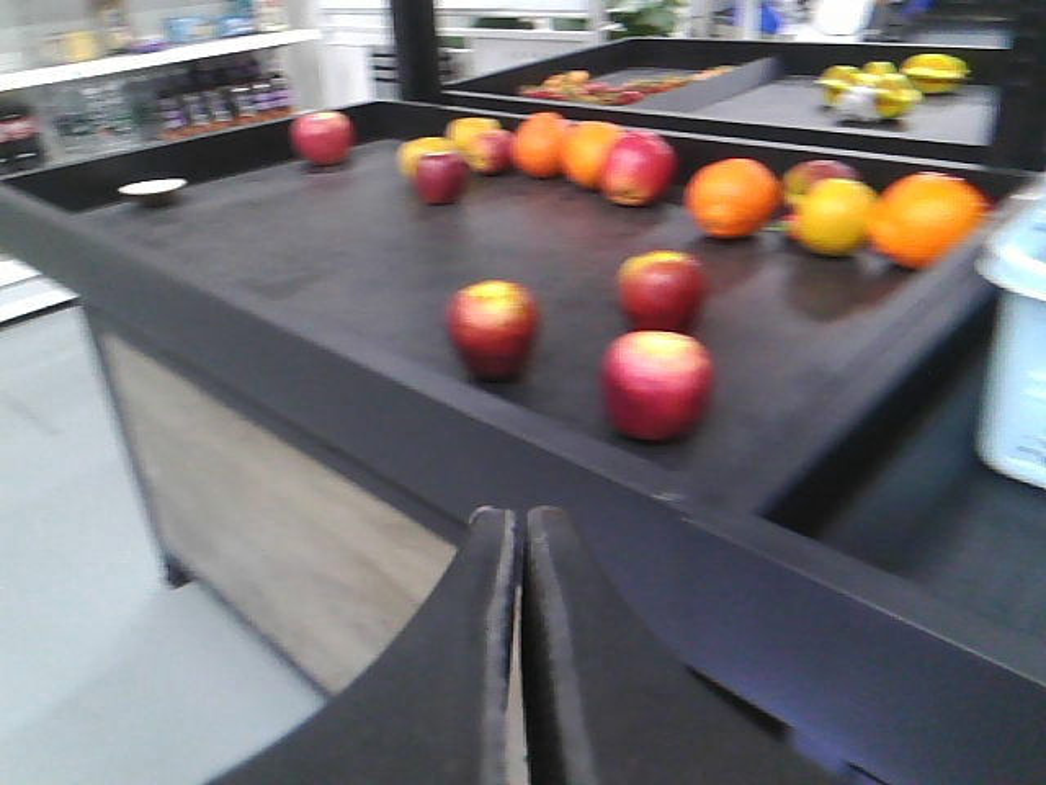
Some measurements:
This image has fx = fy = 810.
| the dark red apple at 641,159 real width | 4 inches |
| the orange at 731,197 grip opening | 4 inches |
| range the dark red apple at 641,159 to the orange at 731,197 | 7 inches |
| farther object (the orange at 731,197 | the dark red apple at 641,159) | The dark red apple |
